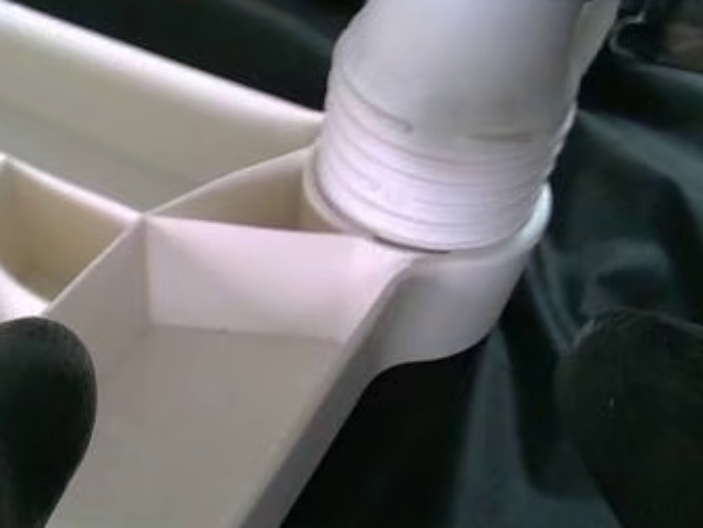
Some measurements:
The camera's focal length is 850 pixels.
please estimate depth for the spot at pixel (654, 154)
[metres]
0.328 metres from the camera.
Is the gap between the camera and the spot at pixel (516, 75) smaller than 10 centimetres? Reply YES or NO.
NO
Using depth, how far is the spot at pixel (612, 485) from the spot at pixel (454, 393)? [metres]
About 0.149 metres apart.
